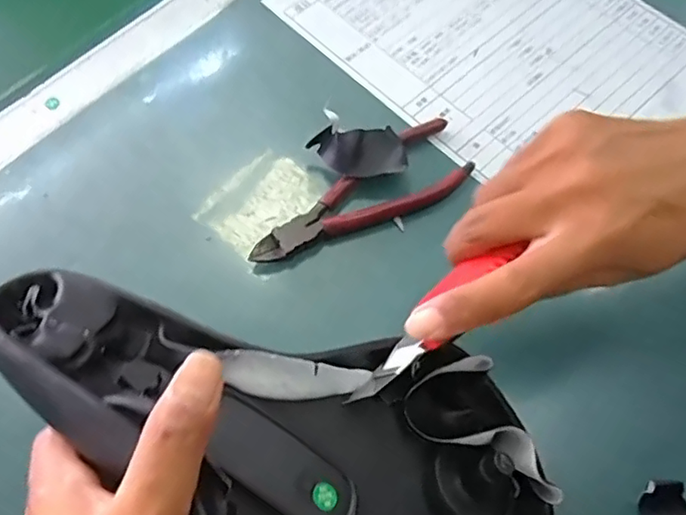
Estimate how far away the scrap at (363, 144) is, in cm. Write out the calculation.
Edge pixels: (310, 140), (406, 167)
True span across the view ~ 6.4 cm
Apparent span = sqrt((406 - 310)**2 + (167 - 140)**2) = 100 px
Focal length ~ 570 px
Distance = focal length * true span / apparent span = 570 * 6.4 / 100 = 36.5 cm
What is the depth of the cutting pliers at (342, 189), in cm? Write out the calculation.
Edge pixels: (248, 259), (446, 126)
True span across the view ~ 15.2 cm
Apparent span = sqrt((446 - 248)**2 + (259 - 126)**2) = 239 px
Distance = focal length * true span / apparent span = 570 * 15.2 / 239 = 36.3 cm
